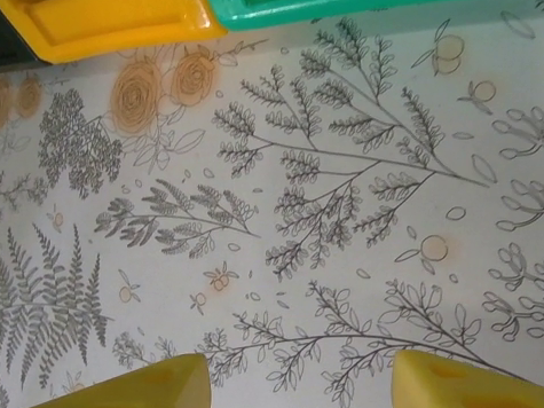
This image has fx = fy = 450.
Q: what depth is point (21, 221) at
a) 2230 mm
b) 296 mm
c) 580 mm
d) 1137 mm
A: b
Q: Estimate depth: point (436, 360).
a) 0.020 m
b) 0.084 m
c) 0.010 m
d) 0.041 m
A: b
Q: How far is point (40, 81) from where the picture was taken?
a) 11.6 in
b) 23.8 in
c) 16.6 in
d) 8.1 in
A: a
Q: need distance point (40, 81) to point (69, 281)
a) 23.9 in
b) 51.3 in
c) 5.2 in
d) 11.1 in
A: c
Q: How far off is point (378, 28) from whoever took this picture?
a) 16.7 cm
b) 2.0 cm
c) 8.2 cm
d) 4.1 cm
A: a
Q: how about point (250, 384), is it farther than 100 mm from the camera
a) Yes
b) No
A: a
